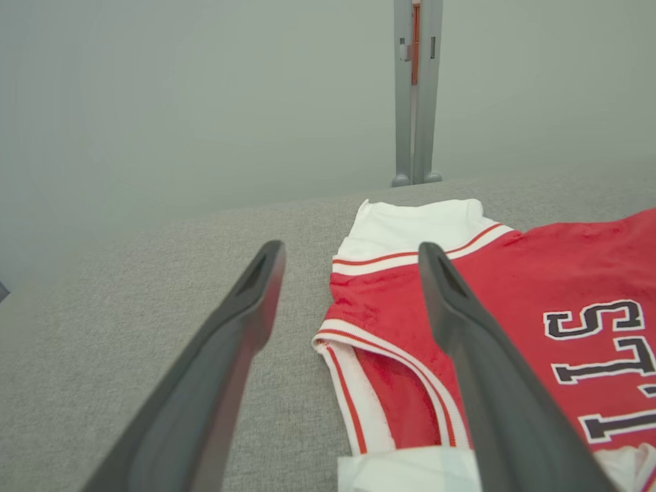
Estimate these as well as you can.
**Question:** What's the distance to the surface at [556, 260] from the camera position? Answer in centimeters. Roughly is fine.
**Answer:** ~25 cm

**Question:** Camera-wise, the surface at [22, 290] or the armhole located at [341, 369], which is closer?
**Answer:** the armhole located at [341, 369]

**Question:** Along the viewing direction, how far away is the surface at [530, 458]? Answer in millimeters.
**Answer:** ~52 mm

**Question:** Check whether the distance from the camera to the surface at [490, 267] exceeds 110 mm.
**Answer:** yes

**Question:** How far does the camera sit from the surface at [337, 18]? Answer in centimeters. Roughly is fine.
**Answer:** ~55 cm

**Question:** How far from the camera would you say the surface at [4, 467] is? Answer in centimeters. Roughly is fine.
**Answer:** ~20 cm

